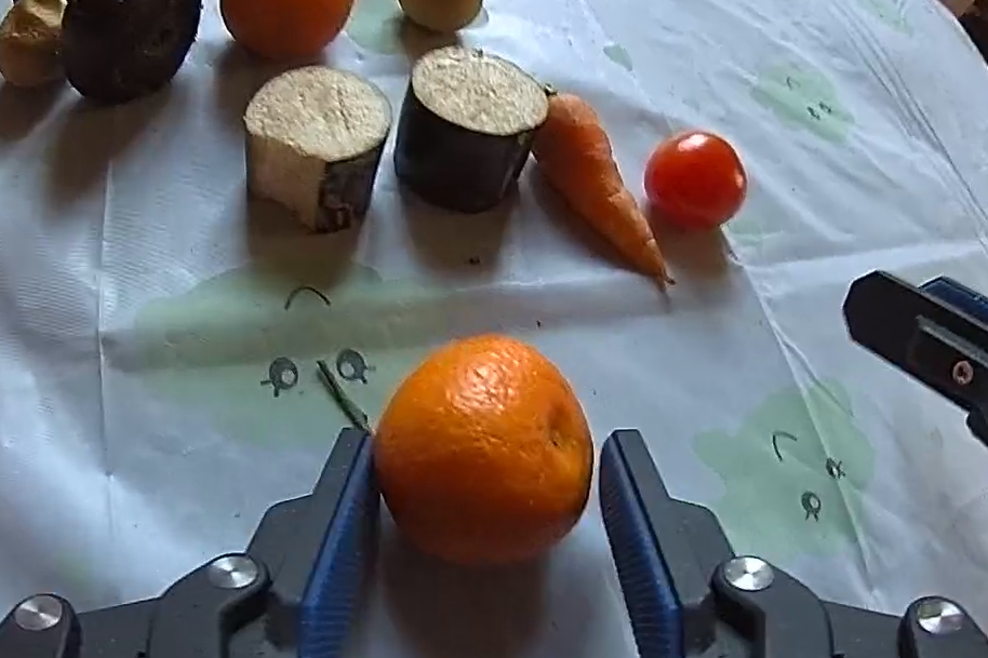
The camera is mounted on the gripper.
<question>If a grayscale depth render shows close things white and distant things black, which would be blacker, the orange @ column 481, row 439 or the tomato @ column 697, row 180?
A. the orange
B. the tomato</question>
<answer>B. the tomato</answer>
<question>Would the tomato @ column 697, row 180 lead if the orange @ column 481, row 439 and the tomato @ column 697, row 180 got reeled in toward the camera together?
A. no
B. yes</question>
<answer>A. no</answer>
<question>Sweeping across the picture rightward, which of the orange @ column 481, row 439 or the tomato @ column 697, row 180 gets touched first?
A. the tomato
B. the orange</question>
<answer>B. the orange</answer>
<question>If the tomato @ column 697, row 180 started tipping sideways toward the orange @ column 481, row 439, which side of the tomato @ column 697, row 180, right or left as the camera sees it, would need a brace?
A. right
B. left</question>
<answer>B. left</answer>
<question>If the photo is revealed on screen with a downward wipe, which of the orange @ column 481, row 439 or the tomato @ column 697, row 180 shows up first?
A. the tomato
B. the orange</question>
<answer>A. the tomato</answer>
